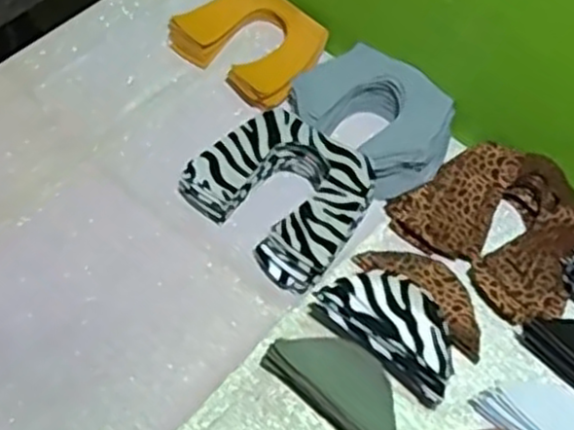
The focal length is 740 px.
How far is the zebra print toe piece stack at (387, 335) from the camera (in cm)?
61.7
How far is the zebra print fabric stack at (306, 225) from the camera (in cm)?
71.2
